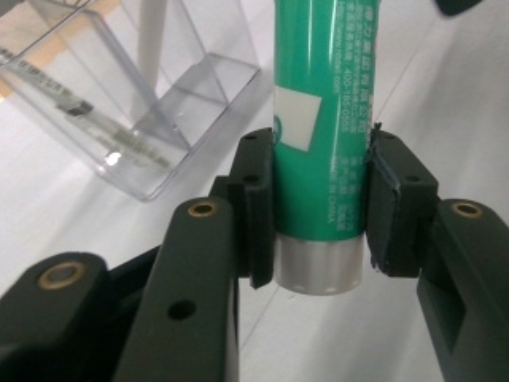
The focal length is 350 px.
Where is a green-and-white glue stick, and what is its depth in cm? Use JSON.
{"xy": [326, 27], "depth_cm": 8.8}
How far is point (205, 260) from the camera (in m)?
0.064
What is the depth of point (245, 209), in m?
0.082
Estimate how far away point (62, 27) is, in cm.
13.1
